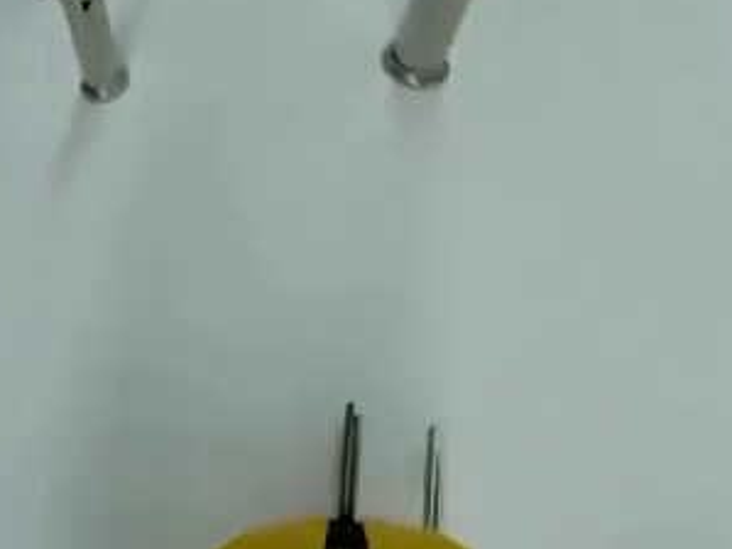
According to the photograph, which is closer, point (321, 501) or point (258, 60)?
point (321, 501)

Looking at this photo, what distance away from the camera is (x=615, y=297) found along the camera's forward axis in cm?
16.9

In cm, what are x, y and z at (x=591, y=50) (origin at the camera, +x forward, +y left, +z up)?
(22.6, -11.4, 11.2)

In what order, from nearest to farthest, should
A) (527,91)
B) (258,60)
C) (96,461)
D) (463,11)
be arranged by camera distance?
1. (96,461)
2. (463,11)
3. (258,60)
4. (527,91)

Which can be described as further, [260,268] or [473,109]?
[473,109]

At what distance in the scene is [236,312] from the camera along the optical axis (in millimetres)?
141

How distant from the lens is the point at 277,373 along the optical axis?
137 mm

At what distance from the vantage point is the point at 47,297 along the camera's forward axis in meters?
0.130

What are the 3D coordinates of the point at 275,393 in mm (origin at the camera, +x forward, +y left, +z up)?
(134, 24, -32)

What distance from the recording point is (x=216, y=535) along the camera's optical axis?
0.383ft

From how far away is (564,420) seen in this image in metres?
0.148

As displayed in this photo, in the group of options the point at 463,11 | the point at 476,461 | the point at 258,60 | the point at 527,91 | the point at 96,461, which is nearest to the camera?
the point at 96,461

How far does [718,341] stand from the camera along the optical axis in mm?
174

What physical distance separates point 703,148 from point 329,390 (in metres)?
0.222

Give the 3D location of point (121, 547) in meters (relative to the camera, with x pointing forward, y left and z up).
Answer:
(0.109, 0.062, -0.071)

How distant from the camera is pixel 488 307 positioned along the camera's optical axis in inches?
6.19

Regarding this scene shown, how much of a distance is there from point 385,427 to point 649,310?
0.357 ft

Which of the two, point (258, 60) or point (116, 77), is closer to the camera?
point (116, 77)

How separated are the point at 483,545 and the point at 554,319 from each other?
0.074m

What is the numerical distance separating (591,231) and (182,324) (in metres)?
0.143

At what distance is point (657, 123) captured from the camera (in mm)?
215

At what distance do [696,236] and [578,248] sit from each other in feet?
0.232

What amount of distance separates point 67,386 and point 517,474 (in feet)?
0.426
